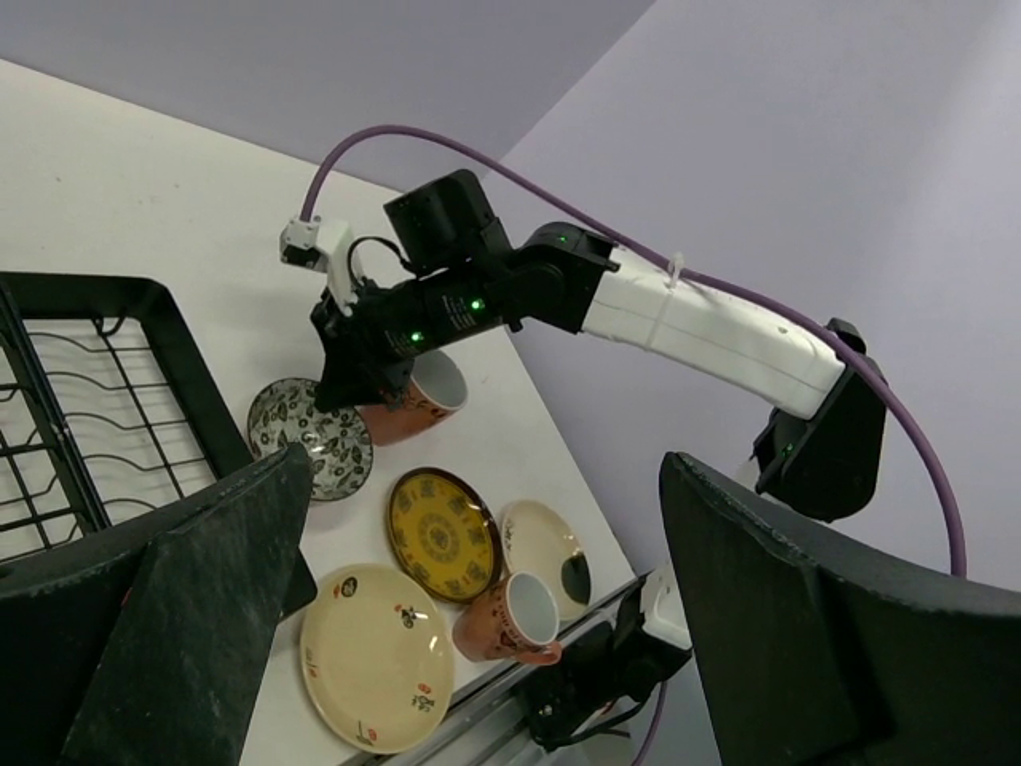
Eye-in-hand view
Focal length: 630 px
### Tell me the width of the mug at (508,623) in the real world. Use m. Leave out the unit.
0.093

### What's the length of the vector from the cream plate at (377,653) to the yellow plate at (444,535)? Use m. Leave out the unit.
0.157

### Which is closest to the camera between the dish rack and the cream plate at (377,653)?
dish rack

